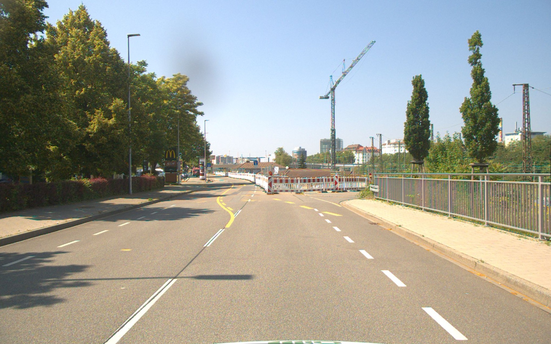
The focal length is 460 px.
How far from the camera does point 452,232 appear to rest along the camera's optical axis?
35.3 feet

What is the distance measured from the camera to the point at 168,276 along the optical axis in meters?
7.05

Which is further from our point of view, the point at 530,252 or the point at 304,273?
the point at 530,252

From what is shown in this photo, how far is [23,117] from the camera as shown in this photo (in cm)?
1766

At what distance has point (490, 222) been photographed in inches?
471

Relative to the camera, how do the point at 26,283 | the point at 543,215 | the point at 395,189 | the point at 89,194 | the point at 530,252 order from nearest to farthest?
the point at 26,283 < the point at 530,252 < the point at 543,215 < the point at 395,189 < the point at 89,194

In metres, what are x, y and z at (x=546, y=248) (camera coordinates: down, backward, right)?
(1.36, -8.36, 4.81)

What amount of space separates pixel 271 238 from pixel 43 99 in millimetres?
11660

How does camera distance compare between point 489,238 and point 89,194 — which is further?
point 89,194

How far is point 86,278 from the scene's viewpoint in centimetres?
693

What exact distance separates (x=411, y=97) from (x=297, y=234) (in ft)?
49.1

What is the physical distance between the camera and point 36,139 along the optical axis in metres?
18.4

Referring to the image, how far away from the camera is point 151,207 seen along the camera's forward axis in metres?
21.6

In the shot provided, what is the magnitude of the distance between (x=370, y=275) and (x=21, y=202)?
14733 mm

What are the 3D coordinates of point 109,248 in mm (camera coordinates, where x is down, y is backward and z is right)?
(1584, -9727, -3574)

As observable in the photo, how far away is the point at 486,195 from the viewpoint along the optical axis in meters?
12.1

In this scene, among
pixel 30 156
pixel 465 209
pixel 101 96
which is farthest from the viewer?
pixel 101 96

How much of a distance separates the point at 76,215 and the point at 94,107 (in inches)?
692

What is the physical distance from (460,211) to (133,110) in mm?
23987

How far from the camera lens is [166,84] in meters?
56.6

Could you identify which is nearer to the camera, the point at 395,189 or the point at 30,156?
the point at 30,156

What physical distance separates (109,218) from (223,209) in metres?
4.44

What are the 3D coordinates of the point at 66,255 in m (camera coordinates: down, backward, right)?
(1.60, -9.01, -4.15)
